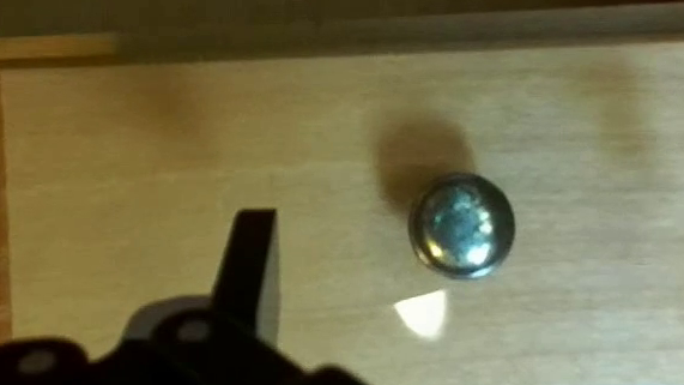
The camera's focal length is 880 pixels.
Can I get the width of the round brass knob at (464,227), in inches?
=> about 0.9 in
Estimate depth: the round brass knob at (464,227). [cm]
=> about 18.9 cm
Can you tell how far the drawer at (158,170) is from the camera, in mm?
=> about 211 mm
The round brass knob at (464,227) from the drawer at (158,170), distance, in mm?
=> about 75 mm
